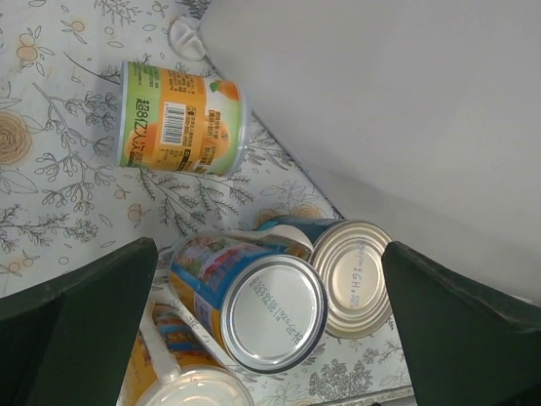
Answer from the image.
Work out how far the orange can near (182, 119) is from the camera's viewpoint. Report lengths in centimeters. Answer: 25.0 cm
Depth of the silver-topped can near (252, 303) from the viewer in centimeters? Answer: 19.9 cm
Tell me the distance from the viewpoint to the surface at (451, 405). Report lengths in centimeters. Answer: 9.0 cm
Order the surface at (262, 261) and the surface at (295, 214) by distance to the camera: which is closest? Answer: the surface at (262, 261)
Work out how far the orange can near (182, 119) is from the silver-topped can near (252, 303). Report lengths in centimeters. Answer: 12.9 cm
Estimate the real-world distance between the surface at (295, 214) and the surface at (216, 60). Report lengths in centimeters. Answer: 15.8 cm
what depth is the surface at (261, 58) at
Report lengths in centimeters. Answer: 27.0 cm
